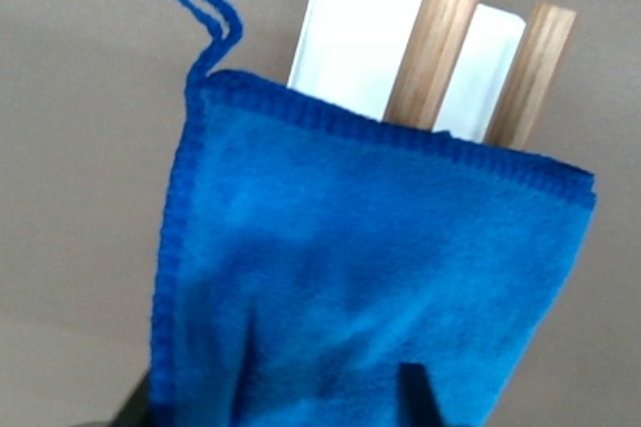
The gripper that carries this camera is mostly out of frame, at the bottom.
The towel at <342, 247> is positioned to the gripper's right.
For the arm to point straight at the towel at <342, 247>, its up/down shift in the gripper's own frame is 50 mm up.
